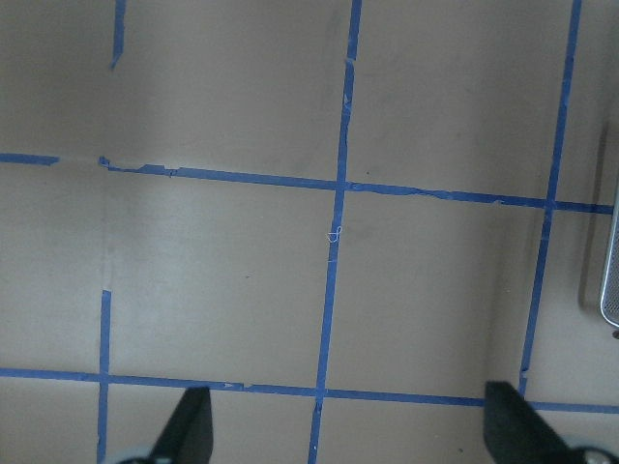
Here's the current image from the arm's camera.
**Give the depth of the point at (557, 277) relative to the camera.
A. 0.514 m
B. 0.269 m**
A

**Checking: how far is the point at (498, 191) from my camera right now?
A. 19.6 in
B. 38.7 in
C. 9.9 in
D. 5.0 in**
A

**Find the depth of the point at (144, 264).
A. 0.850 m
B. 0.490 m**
B

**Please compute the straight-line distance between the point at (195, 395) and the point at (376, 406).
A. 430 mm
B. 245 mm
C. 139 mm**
A

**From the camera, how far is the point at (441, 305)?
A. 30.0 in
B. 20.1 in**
B

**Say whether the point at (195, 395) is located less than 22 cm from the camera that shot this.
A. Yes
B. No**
A

